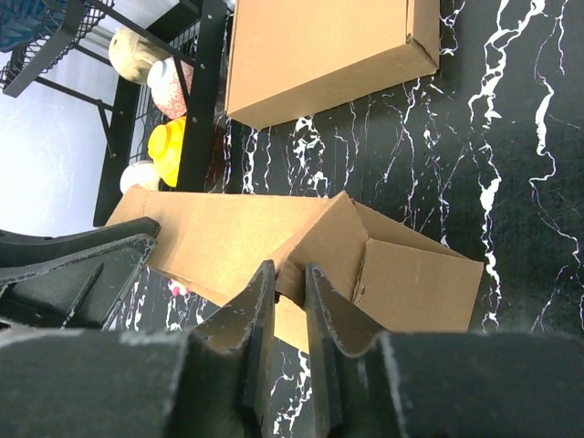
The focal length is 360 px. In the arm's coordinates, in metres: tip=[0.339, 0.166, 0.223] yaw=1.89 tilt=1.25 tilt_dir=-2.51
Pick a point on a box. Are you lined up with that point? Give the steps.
Box: at (307, 57)
Spot straight below the gripper: (351, 276)
Offset right in the image ≈ -0.108 m
Offset up in the image ≈ 0.248 m
Image right, in the arm's axes = (cos(yaw), sin(yaw)) = (cos(1.89), sin(1.89)) = (-0.314, 0.949)
Image up, in the arm's axes = (-sin(yaw), cos(yaw)) = (-0.949, -0.314)
Move = offset right · image right + offset up · image up = -0.108 · (-0.314, 0.949) + 0.248 · (-0.949, -0.314) = (-0.201, -0.180) m
New position = tip + move = (0.339, 0.166) + (-0.201, -0.180) = (0.138, -0.014) m
Distance to move = √((-0.201)² + (-0.180)²) = 0.270 m
Lined up (within 0.02 m)? 0.270 ≥ 0.02, so no
